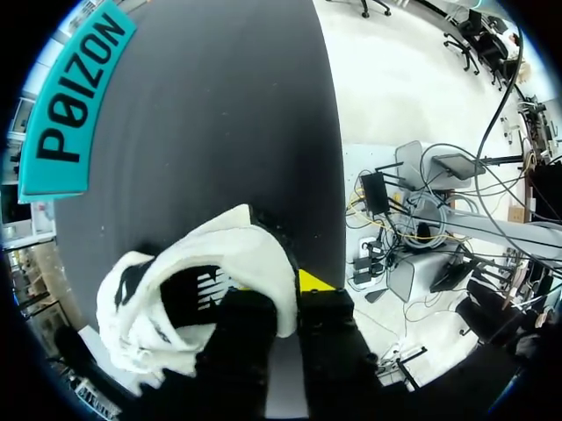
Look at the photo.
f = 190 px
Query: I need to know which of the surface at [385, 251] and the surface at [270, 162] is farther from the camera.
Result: surface at [385, 251]
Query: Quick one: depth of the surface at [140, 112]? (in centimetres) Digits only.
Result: 17.4
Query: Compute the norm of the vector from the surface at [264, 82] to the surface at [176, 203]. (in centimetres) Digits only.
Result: 17.0
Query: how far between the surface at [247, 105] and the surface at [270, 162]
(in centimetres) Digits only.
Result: 7.1
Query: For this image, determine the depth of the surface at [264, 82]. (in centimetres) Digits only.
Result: 17.6
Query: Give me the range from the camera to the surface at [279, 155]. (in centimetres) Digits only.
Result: 18.2
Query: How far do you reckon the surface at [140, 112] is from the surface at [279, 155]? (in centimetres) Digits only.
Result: 21.3
